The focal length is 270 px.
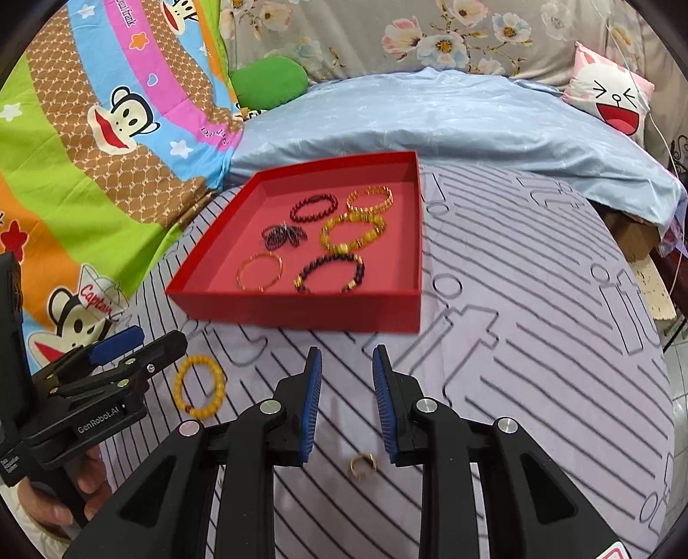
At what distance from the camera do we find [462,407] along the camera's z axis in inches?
6.00

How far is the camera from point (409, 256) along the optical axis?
0.825ft

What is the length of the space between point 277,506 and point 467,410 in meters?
0.145

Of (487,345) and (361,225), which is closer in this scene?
(487,345)

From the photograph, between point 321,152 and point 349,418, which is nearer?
point 349,418

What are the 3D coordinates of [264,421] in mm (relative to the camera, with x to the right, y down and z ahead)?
(-23, 41, 68)

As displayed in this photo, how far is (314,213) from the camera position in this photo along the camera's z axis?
343 millimetres

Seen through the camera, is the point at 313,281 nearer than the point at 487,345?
No

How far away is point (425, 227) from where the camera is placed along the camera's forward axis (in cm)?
27.9

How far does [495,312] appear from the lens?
0.192 meters

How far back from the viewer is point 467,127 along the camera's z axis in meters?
0.400

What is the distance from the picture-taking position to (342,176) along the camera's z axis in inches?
14.21

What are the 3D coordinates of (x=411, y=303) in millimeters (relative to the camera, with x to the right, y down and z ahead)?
(43, 15, 168)

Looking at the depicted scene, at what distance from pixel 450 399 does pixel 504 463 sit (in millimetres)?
118

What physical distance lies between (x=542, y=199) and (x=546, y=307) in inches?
7.26

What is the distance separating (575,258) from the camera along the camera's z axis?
7.94 inches

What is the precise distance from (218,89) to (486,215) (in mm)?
897

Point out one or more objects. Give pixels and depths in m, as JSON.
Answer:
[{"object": "shallow red cardboard tray", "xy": [301, 310], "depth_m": 0.198}]
